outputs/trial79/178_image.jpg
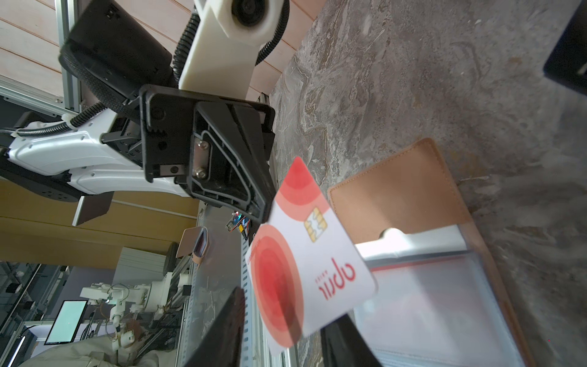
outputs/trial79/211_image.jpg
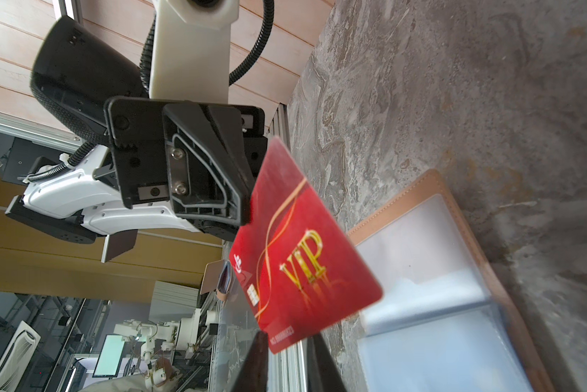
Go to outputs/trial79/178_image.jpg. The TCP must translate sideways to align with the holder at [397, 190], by 4 inches right.
